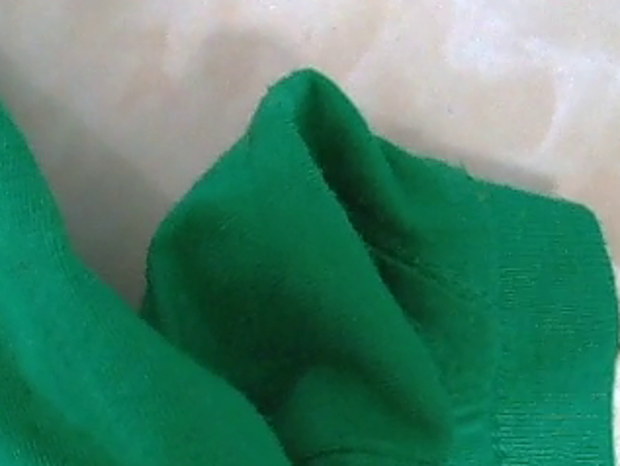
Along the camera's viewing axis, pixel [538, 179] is 0.124 metres out.
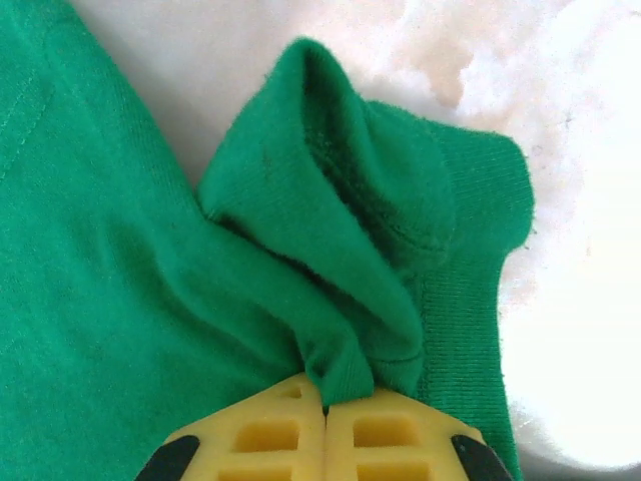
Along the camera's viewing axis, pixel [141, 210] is 0.088 metres out.
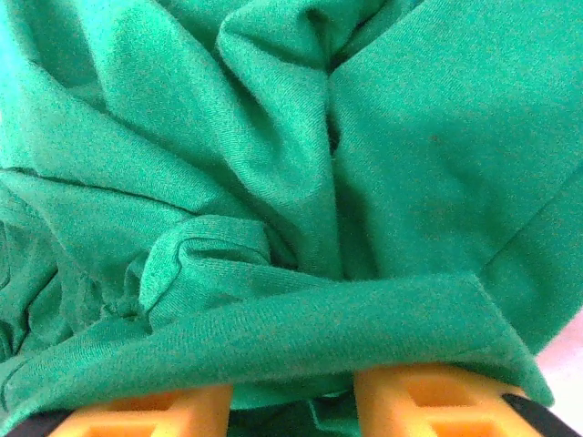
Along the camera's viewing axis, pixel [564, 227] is 0.095 metres out.
